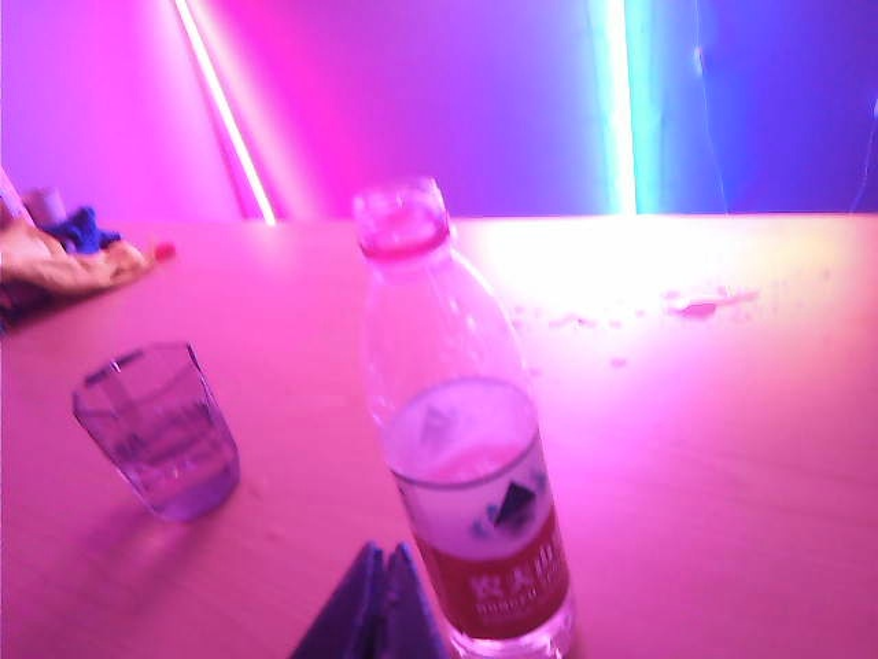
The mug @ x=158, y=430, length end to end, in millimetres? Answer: 123
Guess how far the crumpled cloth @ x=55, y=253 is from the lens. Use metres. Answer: 0.925
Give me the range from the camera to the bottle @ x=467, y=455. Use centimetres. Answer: 22.8
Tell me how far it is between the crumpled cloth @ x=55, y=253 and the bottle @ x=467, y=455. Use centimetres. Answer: 92.3
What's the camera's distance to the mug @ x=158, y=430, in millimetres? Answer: 398
